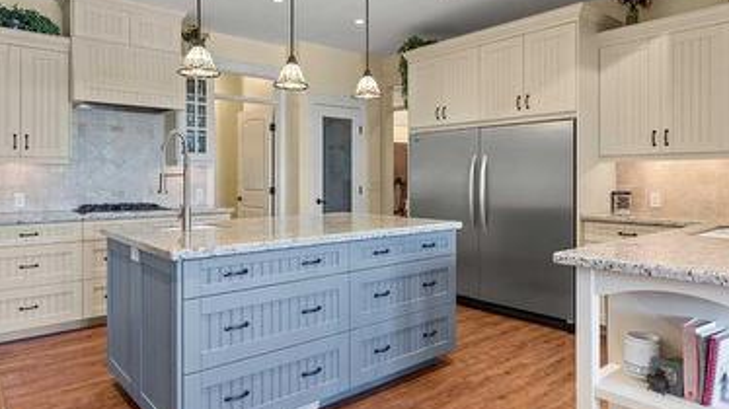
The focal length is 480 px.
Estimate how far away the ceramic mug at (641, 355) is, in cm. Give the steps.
Edge pixels: (641, 331), (642, 379)
True span ≈ 16.2 cm
Apparent span = √((642 - 641)² + (379 - 331)²) = 48 px
Distance = focal length × true span / apparent span = 480 × 16.2 / 48 = 162.0 cm
